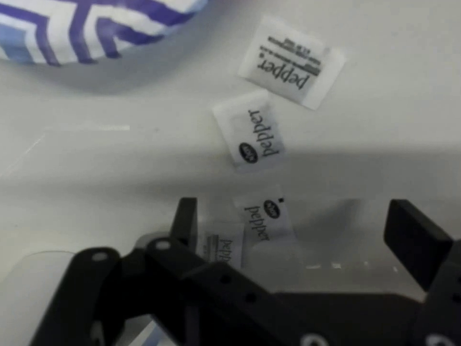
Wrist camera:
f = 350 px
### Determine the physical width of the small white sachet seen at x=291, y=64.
~2.6 centimetres

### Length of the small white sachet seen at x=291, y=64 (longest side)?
~3.9 centimetres

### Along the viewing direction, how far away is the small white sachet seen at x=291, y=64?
~14.6 centimetres

